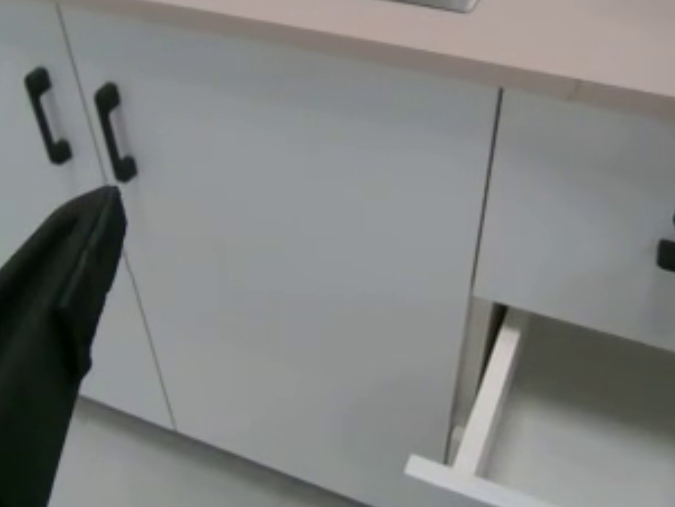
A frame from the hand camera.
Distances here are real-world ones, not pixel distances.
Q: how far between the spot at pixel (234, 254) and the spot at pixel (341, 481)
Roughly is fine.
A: 360 millimeters
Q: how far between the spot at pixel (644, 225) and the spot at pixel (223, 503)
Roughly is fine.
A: 743 millimeters
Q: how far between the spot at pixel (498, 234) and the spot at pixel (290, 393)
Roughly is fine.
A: 362 millimeters
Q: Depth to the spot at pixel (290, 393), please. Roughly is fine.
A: 847 millimeters
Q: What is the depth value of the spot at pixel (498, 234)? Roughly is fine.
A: 592 millimeters
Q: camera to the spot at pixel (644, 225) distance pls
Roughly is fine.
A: 535 millimeters
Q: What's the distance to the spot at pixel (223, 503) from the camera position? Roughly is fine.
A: 1042 millimeters
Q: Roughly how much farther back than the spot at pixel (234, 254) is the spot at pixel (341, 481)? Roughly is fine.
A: 188 millimeters
